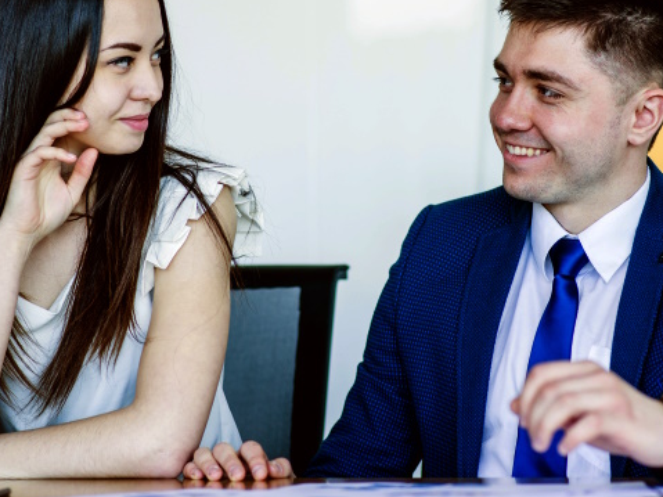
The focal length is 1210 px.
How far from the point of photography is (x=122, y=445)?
5.21 ft

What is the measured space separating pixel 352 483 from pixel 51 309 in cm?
69

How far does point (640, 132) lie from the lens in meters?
1.99

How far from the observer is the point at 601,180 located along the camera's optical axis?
194 centimetres

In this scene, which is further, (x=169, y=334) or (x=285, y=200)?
(x=285, y=200)

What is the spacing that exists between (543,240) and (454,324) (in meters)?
0.20

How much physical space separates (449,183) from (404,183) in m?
0.12

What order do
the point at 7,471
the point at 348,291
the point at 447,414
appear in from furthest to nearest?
the point at 348,291 > the point at 447,414 > the point at 7,471

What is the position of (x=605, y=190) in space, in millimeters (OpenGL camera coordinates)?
(445, 94, -1953)

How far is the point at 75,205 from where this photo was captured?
1.83 metres

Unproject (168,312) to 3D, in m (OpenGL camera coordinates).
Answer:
(-0.24, -0.09, -1.76)

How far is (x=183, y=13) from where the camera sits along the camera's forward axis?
3472mm

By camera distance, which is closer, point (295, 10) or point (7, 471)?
point (7, 471)

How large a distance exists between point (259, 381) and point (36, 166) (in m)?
0.63

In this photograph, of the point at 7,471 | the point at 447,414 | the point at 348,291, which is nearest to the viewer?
the point at 7,471

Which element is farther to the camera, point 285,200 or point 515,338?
point 285,200

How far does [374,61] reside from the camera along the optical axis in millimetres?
3319

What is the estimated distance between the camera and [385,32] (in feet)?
10.9

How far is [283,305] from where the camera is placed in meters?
2.18

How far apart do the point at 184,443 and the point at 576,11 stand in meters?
0.94

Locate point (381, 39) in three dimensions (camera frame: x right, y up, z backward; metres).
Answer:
(0.14, 0.57, -3.32)

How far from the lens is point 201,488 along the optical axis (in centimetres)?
139

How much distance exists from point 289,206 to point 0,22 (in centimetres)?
156
